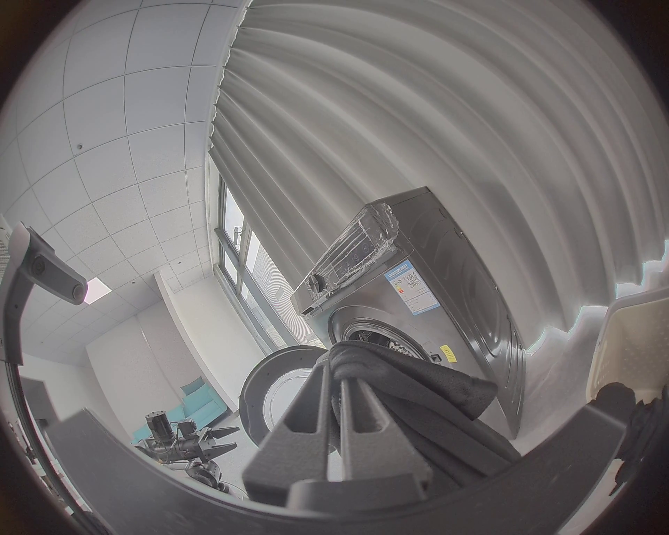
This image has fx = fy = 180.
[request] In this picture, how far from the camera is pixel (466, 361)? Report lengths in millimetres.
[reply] 305 millimetres
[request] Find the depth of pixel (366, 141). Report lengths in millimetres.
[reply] 677 millimetres
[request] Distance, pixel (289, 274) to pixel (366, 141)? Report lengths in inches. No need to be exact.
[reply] 43 inches
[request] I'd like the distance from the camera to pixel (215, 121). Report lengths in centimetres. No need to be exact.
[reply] 135 centimetres
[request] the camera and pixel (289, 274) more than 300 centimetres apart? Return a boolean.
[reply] False
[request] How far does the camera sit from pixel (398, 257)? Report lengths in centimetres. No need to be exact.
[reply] 33 centimetres
